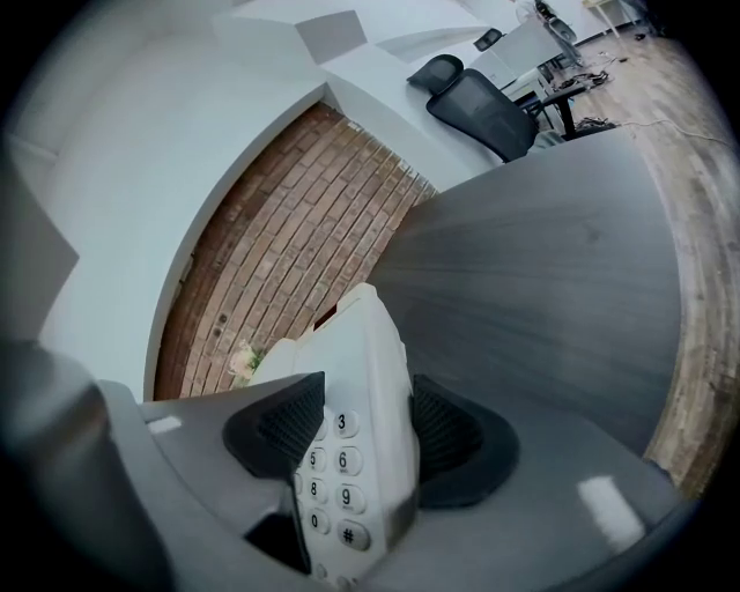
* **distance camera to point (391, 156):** 72.6 cm.
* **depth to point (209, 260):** 54.8 cm.
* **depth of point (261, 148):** 49.9 cm.
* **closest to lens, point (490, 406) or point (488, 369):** Point (490, 406).
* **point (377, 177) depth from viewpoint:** 72.1 cm.
